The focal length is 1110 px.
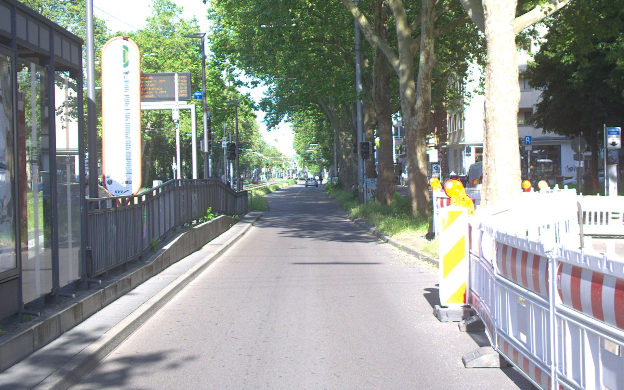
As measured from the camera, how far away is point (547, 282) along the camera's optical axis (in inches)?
280

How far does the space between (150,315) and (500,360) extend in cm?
431

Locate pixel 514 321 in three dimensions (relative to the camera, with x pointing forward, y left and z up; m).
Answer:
(8.52, -1.57, -0.99)

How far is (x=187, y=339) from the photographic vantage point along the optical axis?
10591 mm

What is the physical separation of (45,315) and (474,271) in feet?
16.5

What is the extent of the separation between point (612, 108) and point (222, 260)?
141 feet

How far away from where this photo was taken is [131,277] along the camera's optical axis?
13666mm

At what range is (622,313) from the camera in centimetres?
551

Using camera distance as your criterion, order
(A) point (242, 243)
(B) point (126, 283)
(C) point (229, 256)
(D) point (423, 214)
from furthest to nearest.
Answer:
(D) point (423, 214) → (A) point (242, 243) → (C) point (229, 256) → (B) point (126, 283)

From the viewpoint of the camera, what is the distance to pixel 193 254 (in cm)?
2024

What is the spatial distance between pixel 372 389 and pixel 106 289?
5.02 meters

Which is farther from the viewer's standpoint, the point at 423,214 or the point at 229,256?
the point at 423,214

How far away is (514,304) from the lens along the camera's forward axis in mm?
8467

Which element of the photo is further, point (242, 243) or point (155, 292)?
point (242, 243)

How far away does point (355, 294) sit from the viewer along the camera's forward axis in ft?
48.0

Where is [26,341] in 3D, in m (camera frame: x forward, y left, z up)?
(8.55, 2.17, -1.15)

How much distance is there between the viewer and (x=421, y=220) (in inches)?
1095

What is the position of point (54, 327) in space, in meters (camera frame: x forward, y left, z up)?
(9.47, 2.17, -1.15)

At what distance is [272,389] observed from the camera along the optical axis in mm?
8001

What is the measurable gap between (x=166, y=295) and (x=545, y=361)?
701 centimetres

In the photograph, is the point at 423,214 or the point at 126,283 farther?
the point at 423,214

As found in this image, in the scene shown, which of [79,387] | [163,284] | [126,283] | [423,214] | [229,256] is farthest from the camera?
[423,214]

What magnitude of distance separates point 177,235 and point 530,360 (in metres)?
12.2
